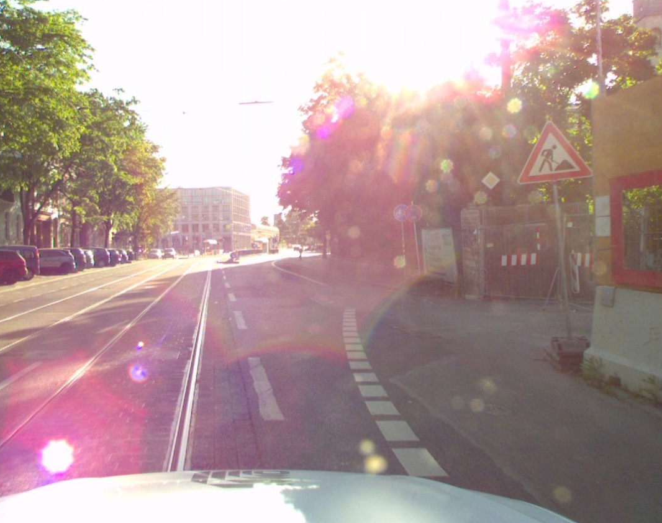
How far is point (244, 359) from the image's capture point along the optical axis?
797 centimetres

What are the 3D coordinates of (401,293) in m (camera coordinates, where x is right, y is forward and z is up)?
(2.07, 20.17, -1.01)

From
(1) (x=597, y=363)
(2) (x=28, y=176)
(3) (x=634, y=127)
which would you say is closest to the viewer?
(3) (x=634, y=127)

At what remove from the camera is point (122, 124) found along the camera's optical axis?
34.7 meters

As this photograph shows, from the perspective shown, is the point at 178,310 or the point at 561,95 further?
the point at 561,95

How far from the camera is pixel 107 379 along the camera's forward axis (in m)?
6.64

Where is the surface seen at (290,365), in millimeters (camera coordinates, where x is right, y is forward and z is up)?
(-571, 7609, -1284)

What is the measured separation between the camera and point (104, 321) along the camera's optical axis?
11.9m

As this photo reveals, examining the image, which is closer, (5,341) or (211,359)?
(211,359)

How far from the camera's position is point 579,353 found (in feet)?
24.6

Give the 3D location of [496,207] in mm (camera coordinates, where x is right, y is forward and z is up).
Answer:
(4830, 19492, 1648)

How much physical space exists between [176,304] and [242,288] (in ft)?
19.5

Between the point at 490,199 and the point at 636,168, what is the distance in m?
14.3

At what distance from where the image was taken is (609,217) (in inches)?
274

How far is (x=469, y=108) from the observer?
67.3ft

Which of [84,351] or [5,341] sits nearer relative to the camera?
[84,351]

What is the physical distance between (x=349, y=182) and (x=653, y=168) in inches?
1131

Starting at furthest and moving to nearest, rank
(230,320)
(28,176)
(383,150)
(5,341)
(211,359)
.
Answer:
(28,176), (383,150), (230,320), (5,341), (211,359)

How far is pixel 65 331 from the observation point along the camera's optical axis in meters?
10.5

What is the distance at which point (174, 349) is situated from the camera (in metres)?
8.75

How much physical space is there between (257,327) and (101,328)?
2931 millimetres

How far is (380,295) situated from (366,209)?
1461 cm

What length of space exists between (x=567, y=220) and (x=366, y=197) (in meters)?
14.0
